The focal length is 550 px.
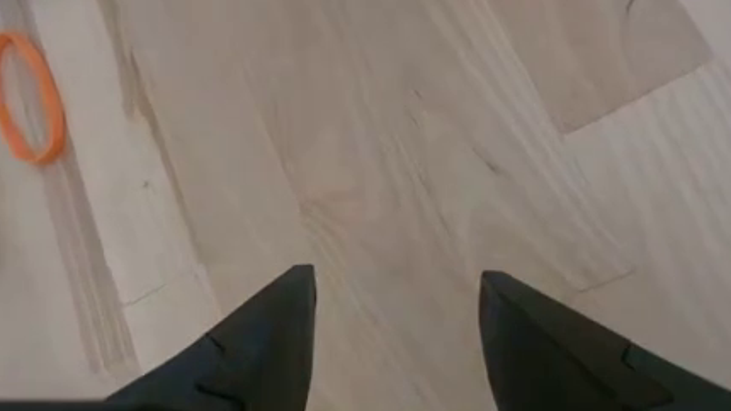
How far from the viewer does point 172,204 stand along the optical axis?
0.226 metres

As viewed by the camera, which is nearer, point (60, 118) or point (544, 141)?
point (544, 141)

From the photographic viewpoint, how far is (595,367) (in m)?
0.068

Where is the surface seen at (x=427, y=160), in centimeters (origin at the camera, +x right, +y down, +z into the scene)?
(2.1, -1.5, 19.0)

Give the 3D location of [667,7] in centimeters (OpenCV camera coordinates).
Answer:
(9.1, -6.0, 16.7)

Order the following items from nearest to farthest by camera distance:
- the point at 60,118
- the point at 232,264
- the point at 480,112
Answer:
the point at 480,112 → the point at 232,264 → the point at 60,118

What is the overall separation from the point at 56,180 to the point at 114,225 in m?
0.042

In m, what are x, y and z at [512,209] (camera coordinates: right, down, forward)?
(0.047, 0.001, 0.179)

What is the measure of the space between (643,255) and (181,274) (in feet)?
0.549

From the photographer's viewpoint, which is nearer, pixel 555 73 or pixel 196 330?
pixel 555 73

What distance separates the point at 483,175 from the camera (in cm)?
18.3

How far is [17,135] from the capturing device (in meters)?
0.260

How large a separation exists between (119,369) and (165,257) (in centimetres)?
5.2

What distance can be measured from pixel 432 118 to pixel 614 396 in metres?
0.137

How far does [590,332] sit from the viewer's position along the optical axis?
7.8 cm

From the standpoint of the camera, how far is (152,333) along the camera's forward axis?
0.225m

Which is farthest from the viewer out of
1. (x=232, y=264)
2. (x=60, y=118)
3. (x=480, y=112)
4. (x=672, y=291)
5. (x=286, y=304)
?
(x=60, y=118)

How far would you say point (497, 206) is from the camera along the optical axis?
180 millimetres

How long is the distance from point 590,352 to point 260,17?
187 millimetres

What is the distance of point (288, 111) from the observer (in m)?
0.210

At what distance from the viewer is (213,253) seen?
21.7cm

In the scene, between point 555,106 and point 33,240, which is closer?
point 555,106

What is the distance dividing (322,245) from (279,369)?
13.0 centimetres
